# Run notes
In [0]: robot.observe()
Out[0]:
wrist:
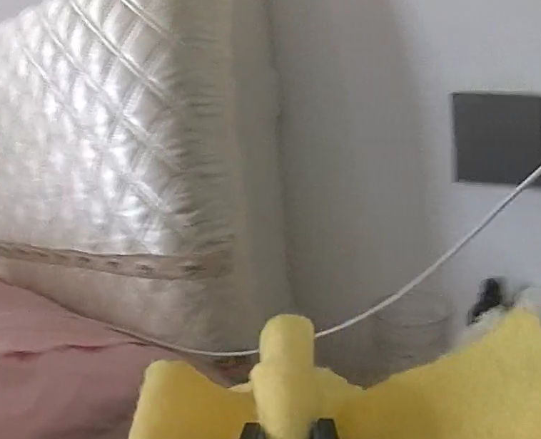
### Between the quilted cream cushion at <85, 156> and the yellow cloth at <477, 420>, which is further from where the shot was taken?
the quilted cream cushion

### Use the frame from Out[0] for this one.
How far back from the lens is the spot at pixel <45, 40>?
23.5 inches

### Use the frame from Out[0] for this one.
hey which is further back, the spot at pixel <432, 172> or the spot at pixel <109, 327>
the spot at pixel <109, 327>

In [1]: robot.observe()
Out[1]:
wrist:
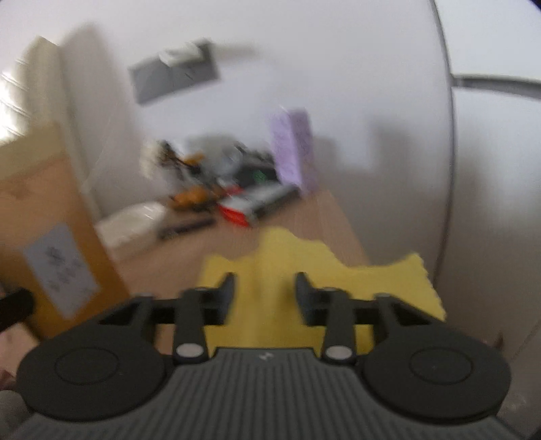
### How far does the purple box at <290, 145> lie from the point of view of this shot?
12.1 inches

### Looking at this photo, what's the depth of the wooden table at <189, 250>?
10.7 inches

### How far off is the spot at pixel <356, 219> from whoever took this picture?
19.7 inches

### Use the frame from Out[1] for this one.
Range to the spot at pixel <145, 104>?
16.4 inches

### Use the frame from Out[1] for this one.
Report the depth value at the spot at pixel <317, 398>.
1.6 inches

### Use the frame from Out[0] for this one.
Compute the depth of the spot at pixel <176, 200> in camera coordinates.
20.0 inches

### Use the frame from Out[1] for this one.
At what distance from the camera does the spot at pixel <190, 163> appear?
16.1 inches

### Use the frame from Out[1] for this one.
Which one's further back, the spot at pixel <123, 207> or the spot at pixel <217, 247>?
the spot at pixel <123, 207>

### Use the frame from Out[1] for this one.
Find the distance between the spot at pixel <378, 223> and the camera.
19.7 inches

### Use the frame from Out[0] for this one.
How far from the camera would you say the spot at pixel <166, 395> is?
4.9 inches

